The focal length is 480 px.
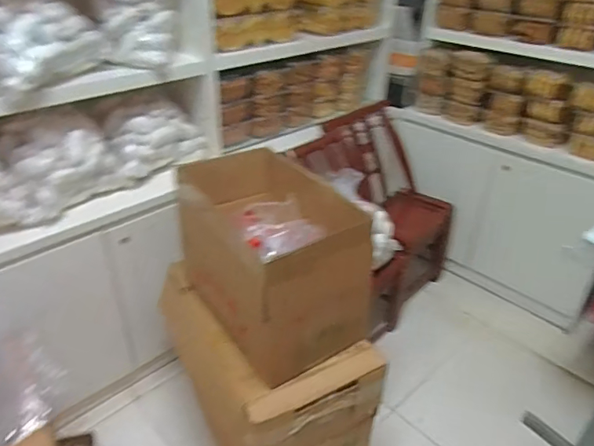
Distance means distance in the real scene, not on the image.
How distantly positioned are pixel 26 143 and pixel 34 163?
0.057 metres

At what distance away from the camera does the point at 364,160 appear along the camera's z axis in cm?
186.2

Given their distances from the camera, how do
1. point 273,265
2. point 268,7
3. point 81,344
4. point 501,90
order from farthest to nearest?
point 501,90, point 268,7, point 81,344, point 273,265

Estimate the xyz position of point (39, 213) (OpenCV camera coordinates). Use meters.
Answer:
(-0.648, -0.025, 1.193)

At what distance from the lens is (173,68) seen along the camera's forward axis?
4.360 feet

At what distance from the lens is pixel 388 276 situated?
1681 millimetres

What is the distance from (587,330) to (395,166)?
95.4 centimetres

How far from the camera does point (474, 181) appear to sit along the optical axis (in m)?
1.916

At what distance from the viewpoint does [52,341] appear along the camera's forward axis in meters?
1.290

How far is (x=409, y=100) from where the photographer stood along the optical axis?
1977mm

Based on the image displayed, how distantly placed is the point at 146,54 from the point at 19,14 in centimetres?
32.8

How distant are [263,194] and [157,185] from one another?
420mm

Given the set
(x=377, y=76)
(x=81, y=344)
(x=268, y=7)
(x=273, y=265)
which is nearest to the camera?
(x=273, y=265)

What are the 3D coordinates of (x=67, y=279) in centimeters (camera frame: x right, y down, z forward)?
(-61.5, 15.3, 127.4)

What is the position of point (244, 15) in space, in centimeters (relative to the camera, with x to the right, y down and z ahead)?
(-16.3, -64.2, 147.6)

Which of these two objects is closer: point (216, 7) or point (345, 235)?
point (345, 235)

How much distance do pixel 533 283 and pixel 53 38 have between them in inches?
70.46

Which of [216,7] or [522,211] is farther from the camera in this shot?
[522,211]

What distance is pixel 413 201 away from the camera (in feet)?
6.704

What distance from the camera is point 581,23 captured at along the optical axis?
60.35 inches

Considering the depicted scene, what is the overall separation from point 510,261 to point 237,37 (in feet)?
4.379

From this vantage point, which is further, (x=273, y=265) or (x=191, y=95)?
(x=191, y=95)

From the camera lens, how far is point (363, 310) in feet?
3.628
